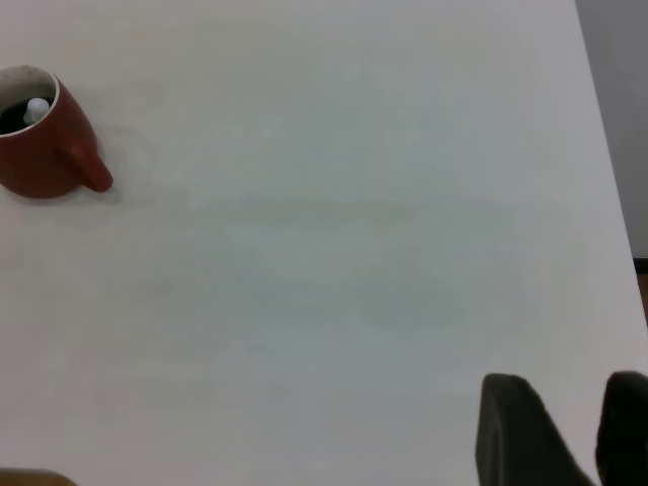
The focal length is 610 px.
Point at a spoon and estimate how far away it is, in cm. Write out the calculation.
Pixel: (37, 106)
Edge pixels: (25, 120), (45, 100)
Size in the image = sqrt((45 - 25)^2 + (120 - 100)^2) = 28 px
True size: about 2.5 cm
Distance = focal length * true size / size in the image = 610 * 2.5 / 28 = 54.5 cm
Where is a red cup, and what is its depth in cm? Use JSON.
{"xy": [44, 152], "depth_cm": 51.3}
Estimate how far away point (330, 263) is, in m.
0.54
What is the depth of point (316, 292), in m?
0.52
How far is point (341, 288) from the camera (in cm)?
52.4
